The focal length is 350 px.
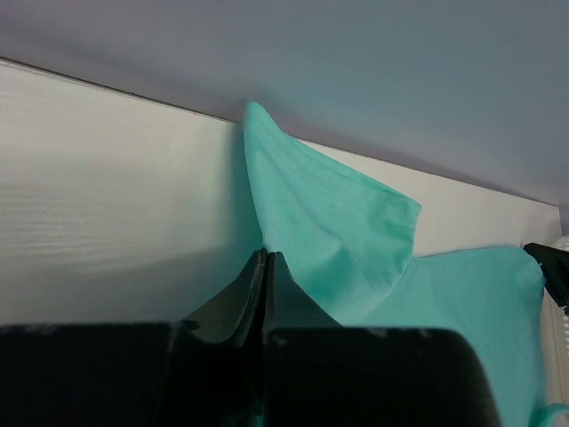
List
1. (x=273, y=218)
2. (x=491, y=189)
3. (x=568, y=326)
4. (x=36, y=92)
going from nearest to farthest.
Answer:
1. (x=36, y=92)
2. (x=273, y=218)
3. (x=491, y=189)
4. (x=568, y=326)

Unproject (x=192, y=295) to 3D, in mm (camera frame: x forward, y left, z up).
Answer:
(165, 43, -37)

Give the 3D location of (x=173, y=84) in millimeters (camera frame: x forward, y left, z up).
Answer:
(159, 50, 61)

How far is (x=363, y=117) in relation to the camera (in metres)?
0.210

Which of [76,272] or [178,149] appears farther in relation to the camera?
[178,149]

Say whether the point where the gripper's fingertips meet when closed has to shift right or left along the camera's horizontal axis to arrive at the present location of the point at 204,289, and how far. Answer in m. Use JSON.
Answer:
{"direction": "left", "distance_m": 0.033}

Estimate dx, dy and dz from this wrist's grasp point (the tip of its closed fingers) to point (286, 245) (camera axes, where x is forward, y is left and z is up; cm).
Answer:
(4.5, -0.7, 0.2)

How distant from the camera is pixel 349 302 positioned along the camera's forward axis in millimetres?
225

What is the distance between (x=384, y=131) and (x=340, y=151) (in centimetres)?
3.5

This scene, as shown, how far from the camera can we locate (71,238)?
0.135 metres

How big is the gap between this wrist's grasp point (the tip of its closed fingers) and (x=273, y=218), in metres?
0.043

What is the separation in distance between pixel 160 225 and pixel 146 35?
77mm

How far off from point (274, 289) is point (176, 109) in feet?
0.373

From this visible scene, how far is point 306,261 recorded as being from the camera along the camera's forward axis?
0.205 meters

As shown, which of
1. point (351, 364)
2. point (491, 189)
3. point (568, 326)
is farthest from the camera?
point (568, 326)

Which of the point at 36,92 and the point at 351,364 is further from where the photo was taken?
the point at 36,92

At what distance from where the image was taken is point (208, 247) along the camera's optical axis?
17.3cm

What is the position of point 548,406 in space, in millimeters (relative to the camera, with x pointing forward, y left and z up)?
(499, -384, -272)

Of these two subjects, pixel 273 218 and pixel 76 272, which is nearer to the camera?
pixel 76 272

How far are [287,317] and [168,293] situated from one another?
9.5cm

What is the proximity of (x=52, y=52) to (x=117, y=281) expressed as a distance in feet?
0.301

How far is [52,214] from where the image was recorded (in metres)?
0.131

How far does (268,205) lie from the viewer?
0.616 ft

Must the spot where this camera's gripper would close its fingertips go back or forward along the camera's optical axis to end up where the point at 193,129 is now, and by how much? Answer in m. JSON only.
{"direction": "forward", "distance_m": 0.026}

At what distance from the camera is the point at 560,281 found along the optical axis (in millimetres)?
448

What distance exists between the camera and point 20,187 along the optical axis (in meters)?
0.126
